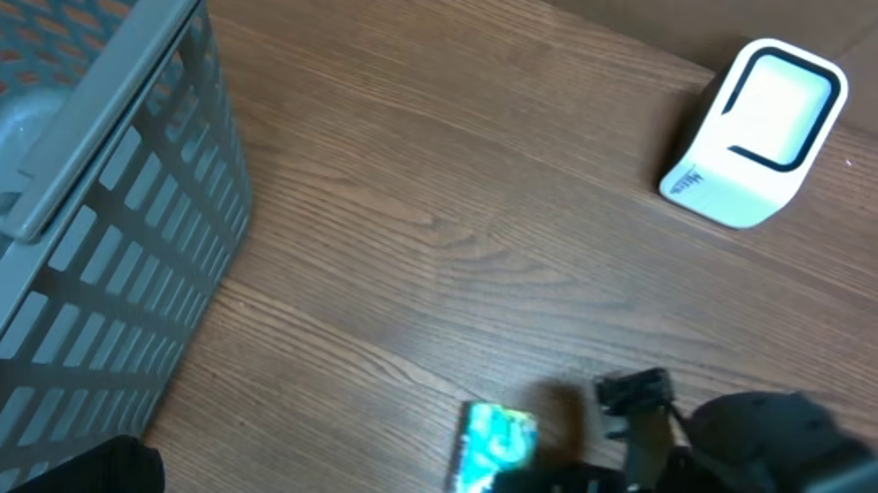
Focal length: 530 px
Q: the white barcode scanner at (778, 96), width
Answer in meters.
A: 0.090
